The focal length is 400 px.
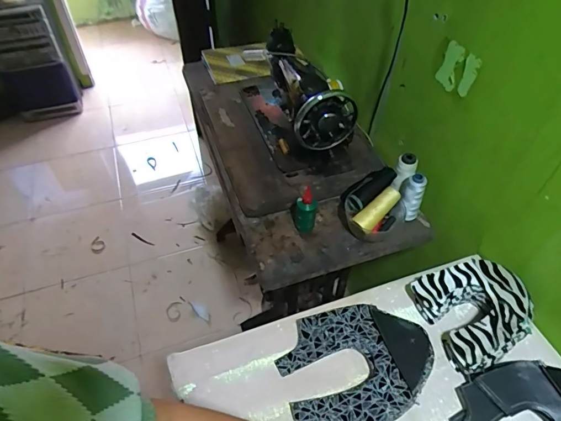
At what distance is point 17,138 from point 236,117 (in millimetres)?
1606

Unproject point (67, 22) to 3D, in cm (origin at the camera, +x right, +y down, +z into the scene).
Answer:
(-109.3, -96.6, 207.5)

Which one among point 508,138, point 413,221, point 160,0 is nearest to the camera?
point 508,138

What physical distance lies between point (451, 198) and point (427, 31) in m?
0.340

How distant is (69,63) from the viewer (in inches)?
78.92

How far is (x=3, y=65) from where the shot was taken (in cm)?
192.7

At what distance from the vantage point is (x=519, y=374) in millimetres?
611

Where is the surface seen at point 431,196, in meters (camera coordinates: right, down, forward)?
(0.344, -0.031, 0.921)

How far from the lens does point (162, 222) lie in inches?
71.35

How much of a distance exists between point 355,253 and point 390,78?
0.403 m

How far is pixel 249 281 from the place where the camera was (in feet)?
5.203

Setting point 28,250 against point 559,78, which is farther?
point 28,250

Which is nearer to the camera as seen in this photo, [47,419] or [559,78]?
[47,419]

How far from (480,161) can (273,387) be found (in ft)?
1.826

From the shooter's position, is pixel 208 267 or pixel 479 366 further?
pixel 208 267

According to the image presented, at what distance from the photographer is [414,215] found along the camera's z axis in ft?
2.830

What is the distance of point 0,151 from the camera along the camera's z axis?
6.758ft

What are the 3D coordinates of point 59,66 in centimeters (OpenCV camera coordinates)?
(-106.3, -69.1, 194.1)

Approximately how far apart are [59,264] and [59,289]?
0.362 ft

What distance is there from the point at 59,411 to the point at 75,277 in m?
1.493

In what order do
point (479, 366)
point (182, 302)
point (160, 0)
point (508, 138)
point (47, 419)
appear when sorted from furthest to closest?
point (160, 0)
point (182, 302)
point (508, 138)
point (479, 366)
point (47, 419)

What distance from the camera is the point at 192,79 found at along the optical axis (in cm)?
119.8

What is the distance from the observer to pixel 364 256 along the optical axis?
827 mm
